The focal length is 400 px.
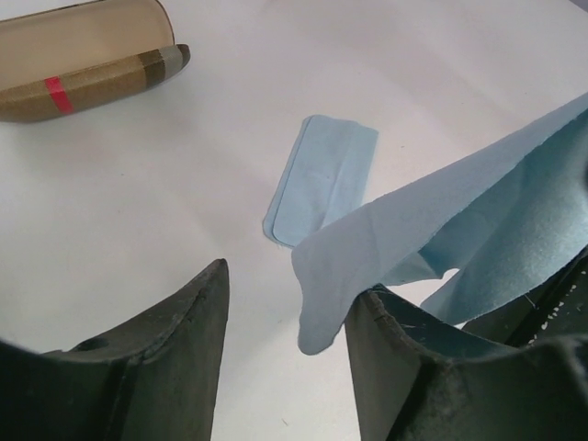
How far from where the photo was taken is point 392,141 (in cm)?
36.4

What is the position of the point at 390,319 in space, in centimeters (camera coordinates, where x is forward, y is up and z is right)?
(8.9, -2.2, 2.2)

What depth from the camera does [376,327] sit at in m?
0.09

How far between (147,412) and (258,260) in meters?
0.23

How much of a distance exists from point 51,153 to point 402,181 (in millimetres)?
288

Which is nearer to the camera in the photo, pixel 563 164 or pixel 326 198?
pixel 563 164

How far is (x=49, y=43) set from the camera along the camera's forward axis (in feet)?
0.99

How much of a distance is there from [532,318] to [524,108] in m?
0.22

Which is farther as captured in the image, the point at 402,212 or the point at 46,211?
the point at 46,211

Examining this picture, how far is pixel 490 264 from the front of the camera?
105 millimetres

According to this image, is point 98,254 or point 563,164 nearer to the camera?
point 563,164

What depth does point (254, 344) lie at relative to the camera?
26.5 cm

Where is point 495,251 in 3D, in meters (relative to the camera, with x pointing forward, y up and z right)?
(0.103, -0.008, 0.052)

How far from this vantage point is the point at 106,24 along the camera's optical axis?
318 millimetres

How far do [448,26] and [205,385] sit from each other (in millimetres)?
485

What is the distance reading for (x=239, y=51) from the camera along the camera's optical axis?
15.35 inches

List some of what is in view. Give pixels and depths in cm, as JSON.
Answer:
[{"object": "brown case", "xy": [73, 60], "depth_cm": 30.6}]

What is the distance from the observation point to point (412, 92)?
397mm
